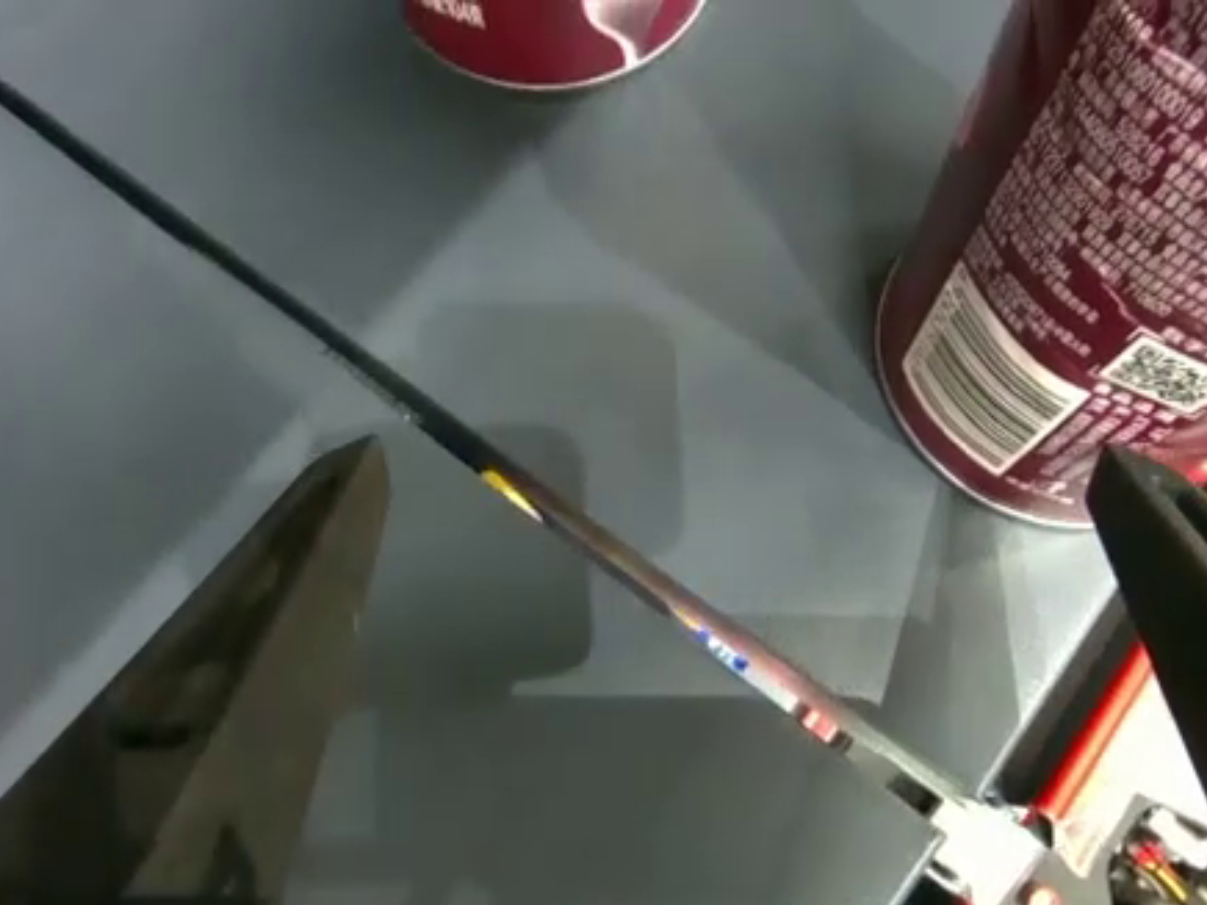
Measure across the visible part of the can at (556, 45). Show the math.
True span ≈ 4.7 cm
Opposite edges: (427, 45), (668, 45)
Span in the image = 668 - 427 = 241 px
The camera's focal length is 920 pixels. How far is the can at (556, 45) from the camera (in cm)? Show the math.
Distance from the camera = focal length · true span / span in the image = 920 · 4.7 / 241 = 17.9 cm
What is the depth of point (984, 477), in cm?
15.6
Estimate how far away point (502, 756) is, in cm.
15.2
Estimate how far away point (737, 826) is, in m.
0.148
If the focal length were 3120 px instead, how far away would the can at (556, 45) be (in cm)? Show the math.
Distance from the camera = focal length · true span / span in the image = 3120 · 4.7 / 241 = 60.8 cm
